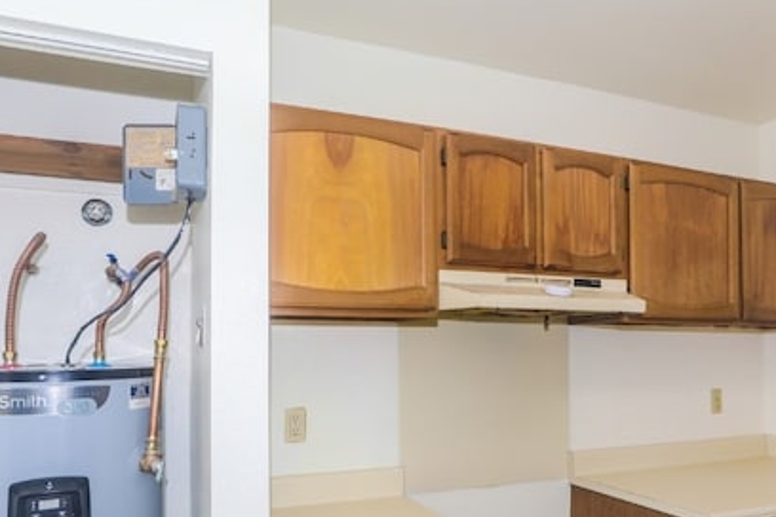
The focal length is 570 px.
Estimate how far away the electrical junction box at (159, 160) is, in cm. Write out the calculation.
Opposite edges: (178, 105), (177, 203)
Actual span ≈ 22.6 cm
Span in the image = √((178 - 177)² + (203 - 105)²) = 98 px
Depth = focal length · actual span / span in the image = 570 · 22.6 / 98 = 131.4 cm
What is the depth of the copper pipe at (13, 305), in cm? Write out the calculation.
Opposite edges: (33, 235), (3, 367)
Actual span ≈ 36.0 cm
Span in the image = √((33 - 3)² + (367 - 235)²) = 135 px
Depth = focal length · actual span / span in the image = 570 · 36.0 / 135 = 152.0 cm
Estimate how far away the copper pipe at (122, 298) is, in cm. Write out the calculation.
Opposite edges: (106, 265), (105, 361)
Actual span ≈ 27.0 cm
Span in the image = √((106 - 105)² + (361 - 265)²) = 96 px
Depth = focal length · actual span / span in the image = 570 · 27.0 / 96 = 160.3 cm
